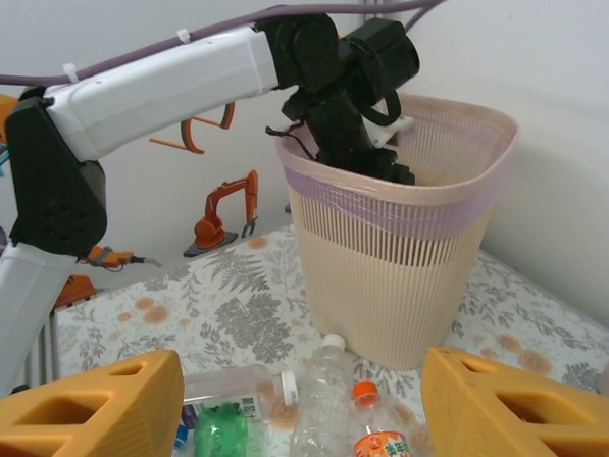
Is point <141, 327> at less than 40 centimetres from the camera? nope
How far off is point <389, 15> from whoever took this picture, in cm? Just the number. 80.6
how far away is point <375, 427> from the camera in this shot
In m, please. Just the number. 0.463
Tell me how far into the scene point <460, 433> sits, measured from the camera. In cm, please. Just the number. 7.5
